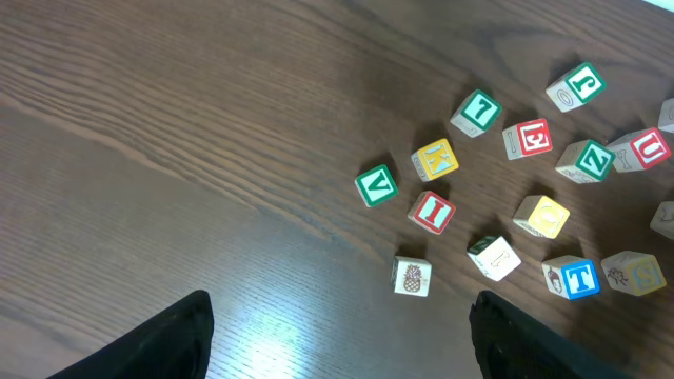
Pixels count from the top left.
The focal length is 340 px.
Suppose a fan blew on the cube at pixel x=492, y=254 from the side that faces away from the centre of the picture. Which way would it get pushed, right or left? Left.
If I nudge the block at pixel x=635, y=278 closer to the cube at pixel x=492, y=254, which way does it travel in the photo, left or right? Left.
To push the block at pixel x=635, y=278 off the nearer of the photo's left and right edges, which side of it do I poke, right or left? Left.
